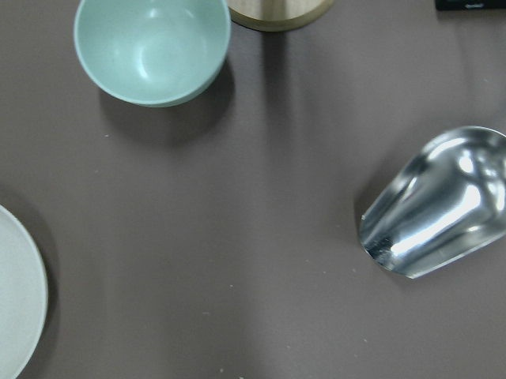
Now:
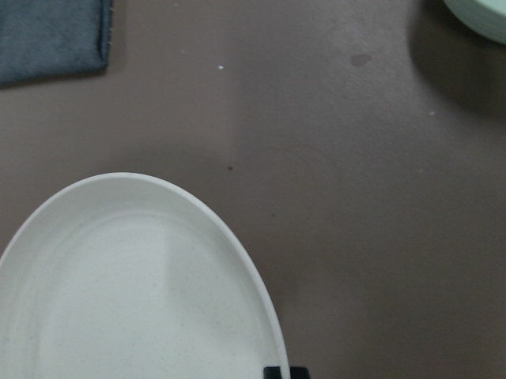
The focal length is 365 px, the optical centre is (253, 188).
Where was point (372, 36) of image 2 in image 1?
[79, 80]
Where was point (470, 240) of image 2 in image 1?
[120, 214]
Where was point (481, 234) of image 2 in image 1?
[126, 210]
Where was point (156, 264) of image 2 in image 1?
out of view
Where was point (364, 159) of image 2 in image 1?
[65, 161]
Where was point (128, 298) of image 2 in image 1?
out of view
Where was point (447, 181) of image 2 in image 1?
[111, 178]
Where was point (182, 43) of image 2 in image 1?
out of view
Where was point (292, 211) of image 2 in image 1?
[17, 193]
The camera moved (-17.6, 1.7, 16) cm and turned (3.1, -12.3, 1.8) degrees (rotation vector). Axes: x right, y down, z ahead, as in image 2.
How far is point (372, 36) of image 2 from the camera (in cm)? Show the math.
Same point in image 1: (79, 80)
Lens distortion: small
Without the rotation = (79, 80) rotated by (-3.1, 12.3, -1.8) degrees = (166, 112)
Disparity in x = 166 - 372 = -206 px
Pixels from centre = 166 - 253 = -87 px
Depth = (focal length × move right - pixels from centre × move ahead) / disparity = (365 × (-17.6) - (-87) × 16) / (-206) = (-6424 - (-1392)) / (-206) = -5032 / (-206) = 24.4 cm
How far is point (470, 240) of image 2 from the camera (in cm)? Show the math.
Same point in image 1: (120, 214)
Lens distortion: small
Without the rotation = (120, 214) rotated by (-3.1, 12.3, -1.8) degrees = (204, 235)
Disparity in x = 204 - 470 = -266 px
Pixels from centre = 204 - 253 = -49 px
Depth = (focal length × move right - pixels from centre × move ahead) / disparity = (365 × (-17.6) - (-49) × 16) / (-266) = (-6424 - (-784)) / (-266) = -5640 / (-266) = 21.2 cm
